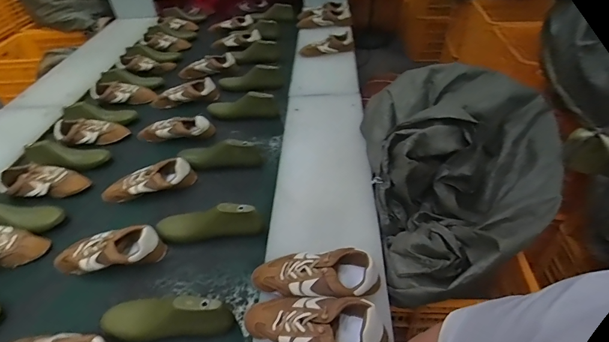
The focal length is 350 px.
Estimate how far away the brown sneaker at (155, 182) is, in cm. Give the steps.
Opposite edges: (101, 196), (197, 174)
True size across the line of sight ≈ 26.8 cm
Apparent size = √((197 − 101)² + (196 − 174)²) = 98 px
Depth = focal length × true size ÷ apparent size = 350 × 26.8 ÷ 98 = 95.7 cm
